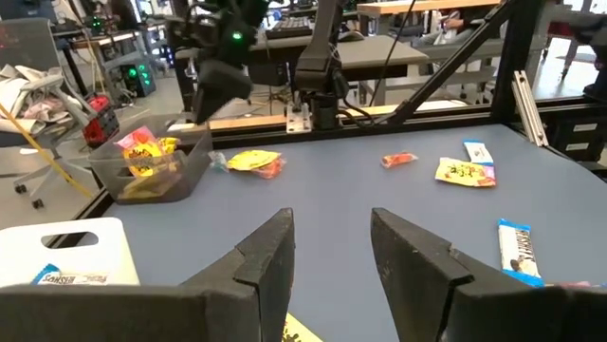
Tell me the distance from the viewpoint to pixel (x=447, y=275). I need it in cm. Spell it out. six centimetres
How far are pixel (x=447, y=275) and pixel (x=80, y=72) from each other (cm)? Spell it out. four hundred six centimetres
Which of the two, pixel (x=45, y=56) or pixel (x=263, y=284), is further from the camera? pixel (x=45, y=56)
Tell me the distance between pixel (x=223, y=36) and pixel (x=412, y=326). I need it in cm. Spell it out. forty-one centimetres
